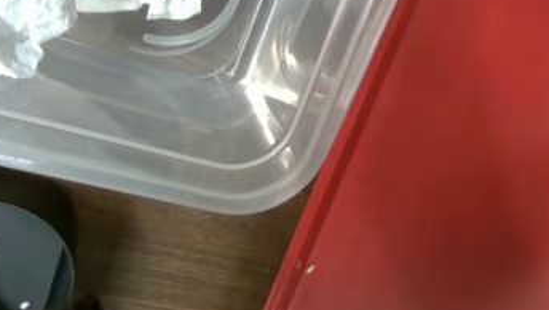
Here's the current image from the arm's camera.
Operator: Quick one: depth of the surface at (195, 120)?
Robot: From the lens, the surface at (195, 120) is about 20.6 centimetres away.
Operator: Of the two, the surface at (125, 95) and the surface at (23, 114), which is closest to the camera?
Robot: Looking at the surface at (125, 95) and the surface at (23, 114), what sits nearer the lens is the surface at (23, 114).
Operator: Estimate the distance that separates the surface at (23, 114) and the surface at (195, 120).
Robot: The estimated distance from the surface at (195, 120) to the surface at (23, 114) is 8.9 centimetres.
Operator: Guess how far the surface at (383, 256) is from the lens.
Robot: Measured from the camera, the surface at (383, 256) is 24.5 centimetres away.
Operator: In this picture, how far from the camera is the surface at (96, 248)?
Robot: In camera coordinates, the surface at (96, 248) has a depth of 22.8 centimetres.
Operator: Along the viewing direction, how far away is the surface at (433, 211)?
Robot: Relative to the camera, the surface at (433, 211) sits at a depth of 24.2 centimetres.
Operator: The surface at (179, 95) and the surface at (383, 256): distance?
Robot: The segment joining the surface at (179, 95) and the surface at (383, 256) has a length of 12.0 centimetres.
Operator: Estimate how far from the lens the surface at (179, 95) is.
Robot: The photo places the surface at (179, 95) at a depth of 20.4 centimetres.
